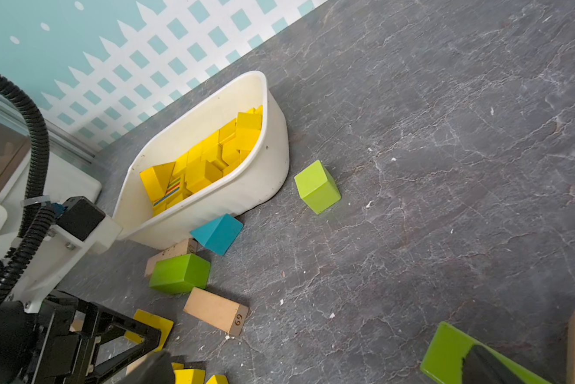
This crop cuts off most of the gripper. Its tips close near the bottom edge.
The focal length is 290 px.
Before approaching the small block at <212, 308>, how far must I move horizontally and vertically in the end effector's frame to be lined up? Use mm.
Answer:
left by 100 millimetres, down by 120 millimetres
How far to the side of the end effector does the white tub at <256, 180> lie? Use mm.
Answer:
left by 62 millimetres
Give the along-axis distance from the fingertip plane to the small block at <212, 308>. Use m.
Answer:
0.15 metres
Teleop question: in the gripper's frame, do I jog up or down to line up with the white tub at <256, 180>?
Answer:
down
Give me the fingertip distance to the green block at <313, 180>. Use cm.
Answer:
19 centimetres
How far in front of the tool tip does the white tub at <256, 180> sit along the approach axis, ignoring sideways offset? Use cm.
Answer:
22 centimetres
